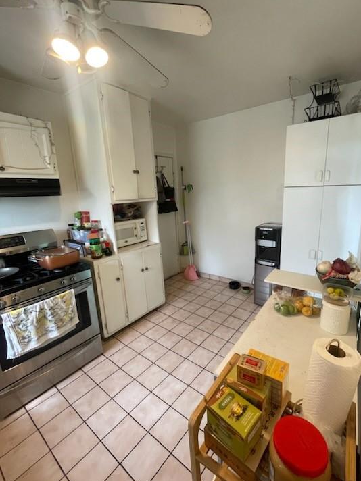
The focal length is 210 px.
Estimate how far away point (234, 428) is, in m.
0.583
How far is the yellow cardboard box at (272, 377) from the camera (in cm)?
69.7
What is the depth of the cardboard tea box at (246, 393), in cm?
64.6
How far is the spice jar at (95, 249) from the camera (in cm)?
210.9
